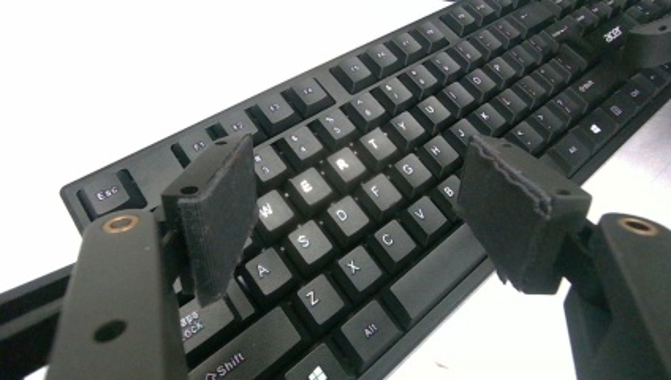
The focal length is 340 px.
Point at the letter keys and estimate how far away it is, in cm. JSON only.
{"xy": [333, 170], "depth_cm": 14.7}
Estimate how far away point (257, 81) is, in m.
0.19
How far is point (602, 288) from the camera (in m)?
0.06
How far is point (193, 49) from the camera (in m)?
0.19
